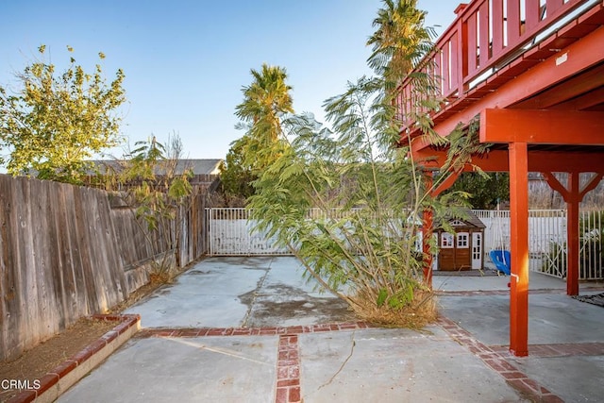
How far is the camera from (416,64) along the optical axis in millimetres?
4059

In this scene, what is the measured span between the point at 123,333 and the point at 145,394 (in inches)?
49.2

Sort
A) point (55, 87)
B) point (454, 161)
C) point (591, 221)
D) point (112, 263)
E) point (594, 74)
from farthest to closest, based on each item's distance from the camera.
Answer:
point (55, 87) → point (591, 221) → point (112, 263) → point (454, 161) → point (594, 74)

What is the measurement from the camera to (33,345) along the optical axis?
9.89 ft

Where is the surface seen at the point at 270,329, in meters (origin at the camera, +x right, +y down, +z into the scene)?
(-0.37, 1.50, 3.87)

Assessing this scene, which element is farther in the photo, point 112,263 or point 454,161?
point 112,263

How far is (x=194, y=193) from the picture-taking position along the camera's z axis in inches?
359

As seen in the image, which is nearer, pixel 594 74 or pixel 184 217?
pixel 594 74

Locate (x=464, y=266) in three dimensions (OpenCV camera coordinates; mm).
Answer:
(3744, 1498, 7609)

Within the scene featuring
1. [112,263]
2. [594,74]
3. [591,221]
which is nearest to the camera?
[594,74]

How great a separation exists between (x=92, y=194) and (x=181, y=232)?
3513 millimetres

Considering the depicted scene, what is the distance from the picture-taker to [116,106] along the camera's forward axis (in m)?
9.12

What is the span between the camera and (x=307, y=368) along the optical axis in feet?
9.44

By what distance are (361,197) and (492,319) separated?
2.24 meters

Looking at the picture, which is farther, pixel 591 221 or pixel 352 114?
pixel 591 221

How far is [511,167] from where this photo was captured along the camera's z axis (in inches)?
123

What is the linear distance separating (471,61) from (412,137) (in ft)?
6.30

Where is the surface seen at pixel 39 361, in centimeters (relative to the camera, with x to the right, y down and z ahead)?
(-220, 133, 277)

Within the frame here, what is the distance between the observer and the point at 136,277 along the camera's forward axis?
5.57 meters

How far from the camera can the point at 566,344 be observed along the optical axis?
3418 millimetres

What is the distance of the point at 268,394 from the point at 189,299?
313cm

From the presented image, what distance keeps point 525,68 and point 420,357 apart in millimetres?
2621

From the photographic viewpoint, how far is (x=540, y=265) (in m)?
7.68
